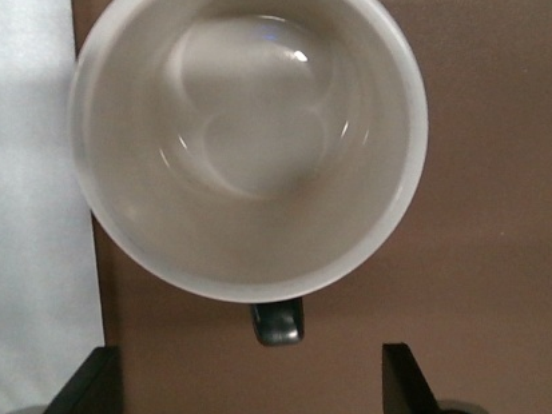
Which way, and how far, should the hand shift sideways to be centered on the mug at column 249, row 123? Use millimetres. The side offset from the fingertips to the mug at column 249, row 123 works out to 4 mm to the left.
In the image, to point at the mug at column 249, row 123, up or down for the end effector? For the fingers to point right at the mug at column 249, row 123, the wrist-cam view says move up.
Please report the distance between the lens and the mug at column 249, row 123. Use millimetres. The estimated depth of the mug at column 249, row 123 from the camera is 221 mm.
